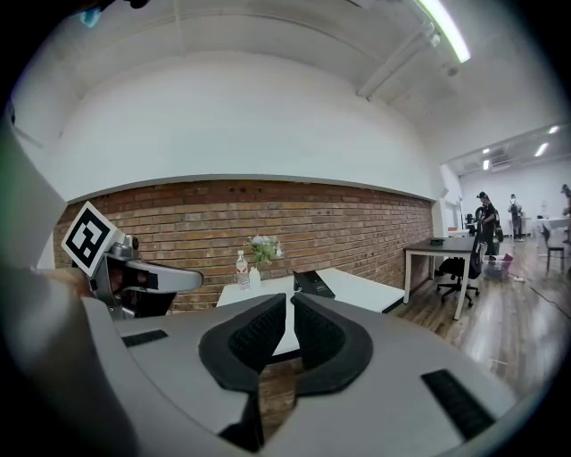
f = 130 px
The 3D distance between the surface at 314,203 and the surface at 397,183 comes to 107.5 centimetres.
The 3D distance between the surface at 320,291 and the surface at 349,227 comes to 76.2 centimetres.
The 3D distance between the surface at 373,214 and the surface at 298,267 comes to 94.8 centimetres.
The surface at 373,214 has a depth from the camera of 124.2 centimetres.
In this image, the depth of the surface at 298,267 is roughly 96.8 centimetres.
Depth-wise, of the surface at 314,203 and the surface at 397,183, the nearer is the surface at 314,203.
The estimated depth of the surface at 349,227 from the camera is 113.2 centimetres.
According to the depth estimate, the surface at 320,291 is 55.3 centimetres from the camera.
